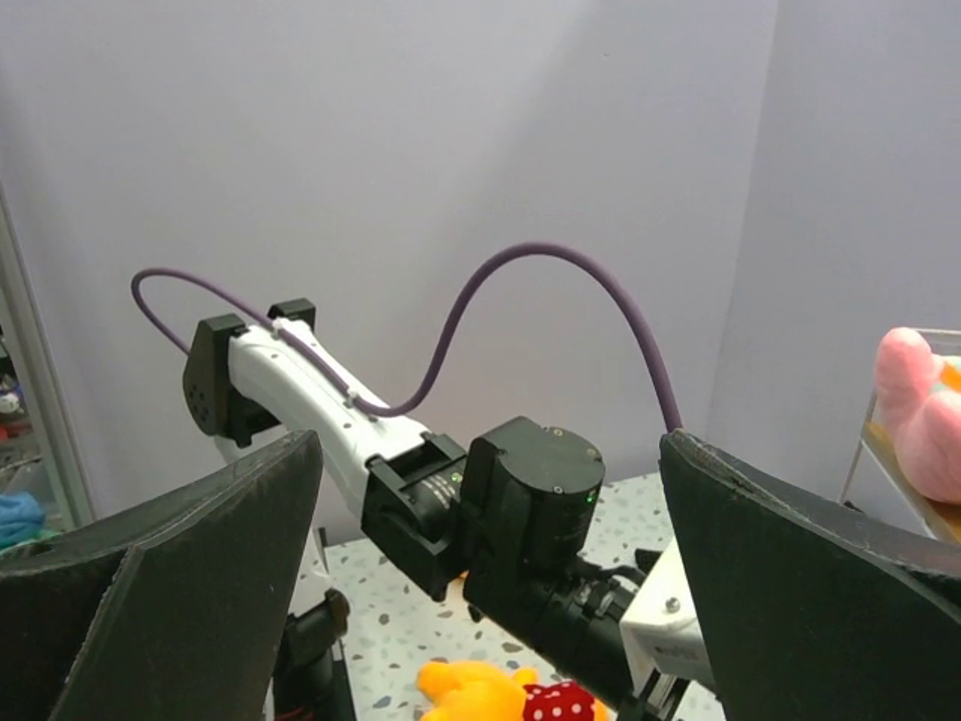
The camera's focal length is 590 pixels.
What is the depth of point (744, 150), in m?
0.934
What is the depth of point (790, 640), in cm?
8.4
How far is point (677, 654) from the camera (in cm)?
24.2
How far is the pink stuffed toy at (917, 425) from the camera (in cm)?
31.8
